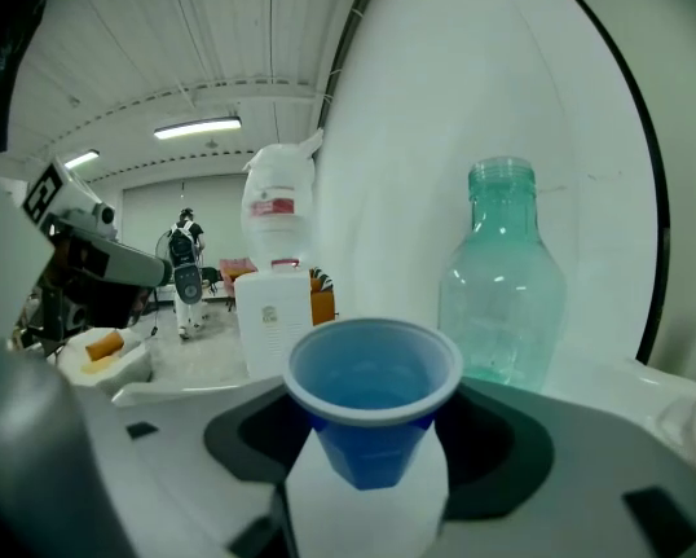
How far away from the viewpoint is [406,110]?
47.2cm

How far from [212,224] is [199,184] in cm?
87.9

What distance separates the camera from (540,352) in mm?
109

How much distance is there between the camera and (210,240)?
3445mm

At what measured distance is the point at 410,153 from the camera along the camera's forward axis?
482 millimetres

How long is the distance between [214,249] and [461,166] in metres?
4.294

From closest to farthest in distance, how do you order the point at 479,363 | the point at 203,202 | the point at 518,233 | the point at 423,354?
the point at 423,354 → the point at 518,233 → the point at 479,363 → the point at 203,202

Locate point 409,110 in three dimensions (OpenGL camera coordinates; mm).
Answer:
(172, 508, -459)

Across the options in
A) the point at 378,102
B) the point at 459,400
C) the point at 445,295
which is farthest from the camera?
the point at 378,102

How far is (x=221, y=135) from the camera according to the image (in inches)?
101.74

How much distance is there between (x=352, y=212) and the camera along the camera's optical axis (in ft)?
3.660

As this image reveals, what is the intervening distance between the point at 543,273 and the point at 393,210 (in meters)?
0.549

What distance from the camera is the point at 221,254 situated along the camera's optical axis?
3.549m

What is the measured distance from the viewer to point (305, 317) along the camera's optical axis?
730 mm

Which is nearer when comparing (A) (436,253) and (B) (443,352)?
(B) (443,352)

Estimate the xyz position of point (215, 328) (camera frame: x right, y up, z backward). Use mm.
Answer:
(-1778, -648, -2347)

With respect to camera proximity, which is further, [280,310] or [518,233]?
[280,310]

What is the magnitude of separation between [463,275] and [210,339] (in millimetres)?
2608

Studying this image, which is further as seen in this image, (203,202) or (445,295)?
(203,202)

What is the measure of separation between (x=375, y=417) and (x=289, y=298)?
692mm

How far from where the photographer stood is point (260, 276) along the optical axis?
2.311 feet

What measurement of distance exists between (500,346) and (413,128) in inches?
23.14

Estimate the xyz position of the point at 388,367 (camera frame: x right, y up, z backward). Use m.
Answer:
(0.021, -0.048, -0.099)
